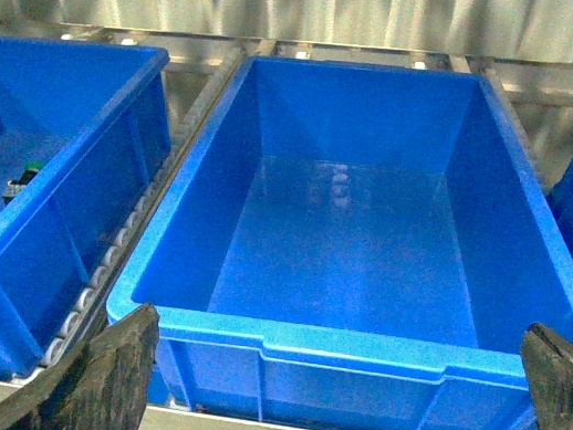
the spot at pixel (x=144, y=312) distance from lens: 10 cm
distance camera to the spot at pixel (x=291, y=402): 37 cm
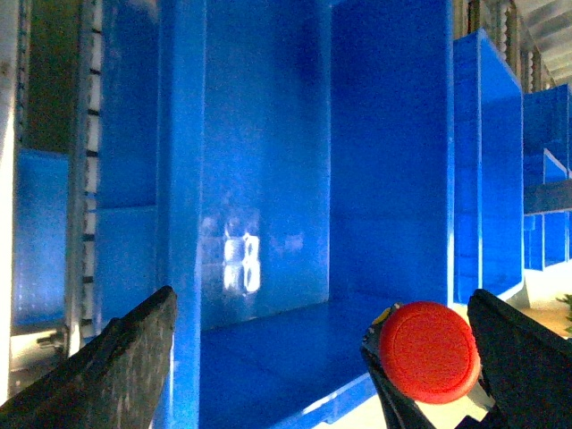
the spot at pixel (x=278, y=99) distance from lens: 44 cm
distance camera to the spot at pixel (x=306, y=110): 48 cm
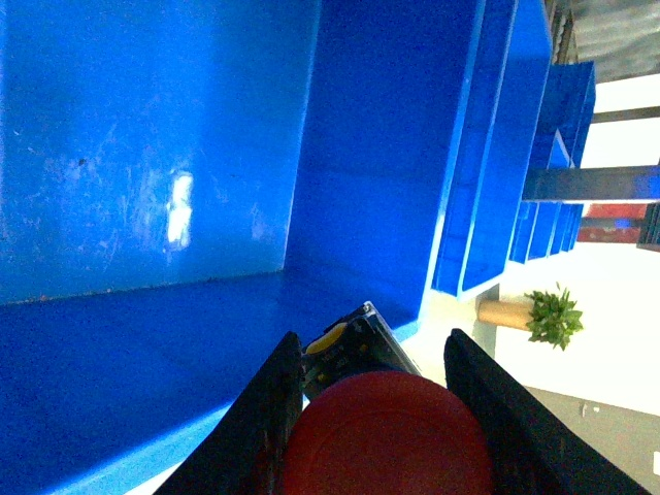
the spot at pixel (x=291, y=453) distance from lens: 7 cm
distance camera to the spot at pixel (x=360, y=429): 7 cm
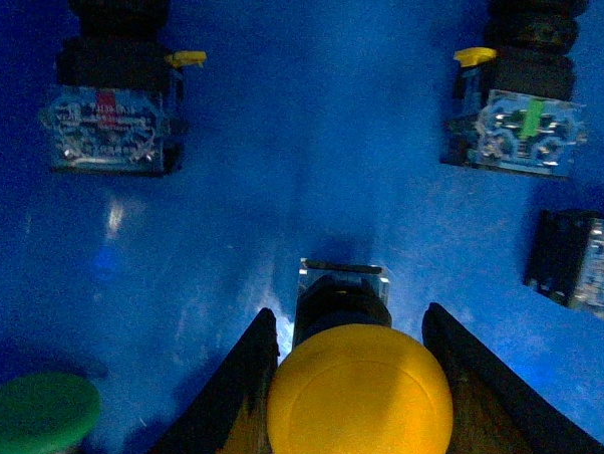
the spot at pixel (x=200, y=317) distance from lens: 16 cm
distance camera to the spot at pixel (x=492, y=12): 13 cm
